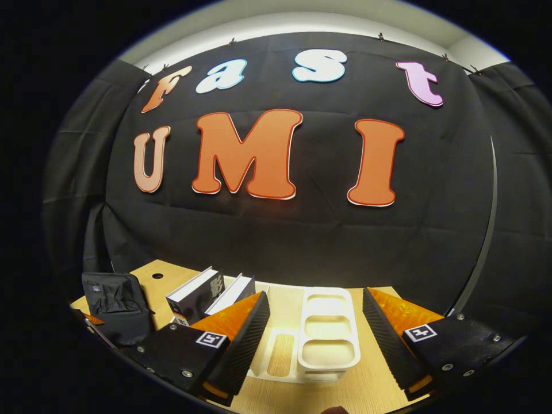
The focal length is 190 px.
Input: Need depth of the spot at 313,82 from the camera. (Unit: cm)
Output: 47.6
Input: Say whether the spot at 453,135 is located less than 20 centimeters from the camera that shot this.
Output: No
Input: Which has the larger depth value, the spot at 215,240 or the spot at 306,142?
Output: spot at 215,240
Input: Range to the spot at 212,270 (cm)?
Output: 34.9
